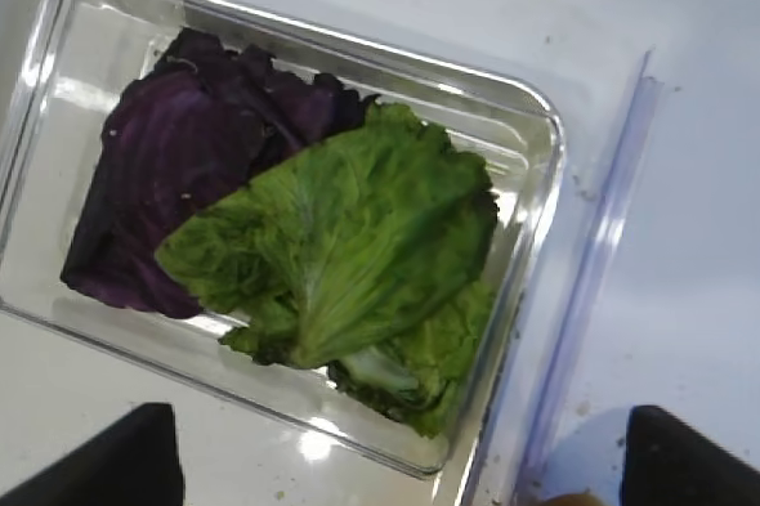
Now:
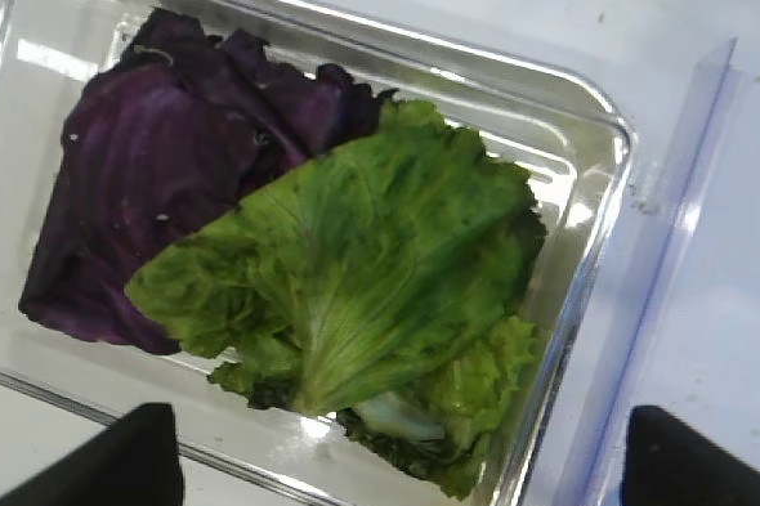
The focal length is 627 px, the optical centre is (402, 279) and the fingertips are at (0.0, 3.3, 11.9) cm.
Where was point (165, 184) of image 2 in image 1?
[188, 170]
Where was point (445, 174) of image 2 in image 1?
[416, 161]
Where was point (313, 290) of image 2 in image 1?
[308, 256]
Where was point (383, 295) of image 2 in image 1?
[365, 261]
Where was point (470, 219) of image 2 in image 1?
[437, 197]
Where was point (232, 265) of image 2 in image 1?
[242, 234]
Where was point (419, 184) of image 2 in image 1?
[395, 169]
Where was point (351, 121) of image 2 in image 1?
[341, 119]
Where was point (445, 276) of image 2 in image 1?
[417, 246]
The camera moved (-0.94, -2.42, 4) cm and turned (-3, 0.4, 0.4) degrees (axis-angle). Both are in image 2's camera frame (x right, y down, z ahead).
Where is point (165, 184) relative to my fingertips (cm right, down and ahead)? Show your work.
Match in image 1: (188, 170)
Lens distortion: small
With the camera's turn undone = (188, 170) rotated by (3, -0.4, -0.4) degrees = (180, 137)
Disparity in y = 137 - 184 = -47 px
Pixels from centre = 137 - 279 = -142 px
Depth = (focal length · move down - pixels from centre · move ahead) / disparity = (627 · (-2.42) - (-142) · 4) / (-47) = (-1517.34 - (-568)) / (-47) = -949.34 / (-47) = 20.2 cm
Right of the camera = (x - centre x) · depth / focal length = (165 - 402) · 20.2 / 627 = -7.6 cm
Down from the camera = (y - centre y) · depth / focal length = (184 - 279) · 20.2 / 627 = -3.1 cm
Offset = (right, down, depth) - fingertips = (-7.6, -3.1, 20.2) - (0.0, 3.3, 11.9) = (-7.6, -6.4, 8.3) cm
Would the fingertips close on that exact spot? no
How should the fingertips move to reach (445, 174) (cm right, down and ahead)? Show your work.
Match in image 1: (416, 161)
Lens distortion: small
With the camera's turn undone = (416, 161) rotated by (3, -0.4, -0.4) degrees = (411, 127)
Disparity in y = 127 - 174 = -47 px
Pixels from centre = 127 - 279 = -152 px
Depth = (focal length · move down - pixels from centre · move ahead) / disparity = (627 · (-2.42) - (-152) · 4) / (-47) = (-1517.34 - (-608)) / (-47) = -909.34 / (-47) = 19.3 cm
Right of the camera = (x - centre x) · depth / focal length = (445 - 402) · 19.3 / 627 = 1.3 cm
Down from the camera = (y - centre y) · depth / focal length = (174 - 279) · 19.3 / 627 = -3.2 cm
Offset = (right, down, depth) - fingertips = (1.3, -3.2, 19.3) - (0.0, 3.3, 11.9) = (1.3, -6.5, 7.4) cm
Would the fingertips close on that exact spot? no
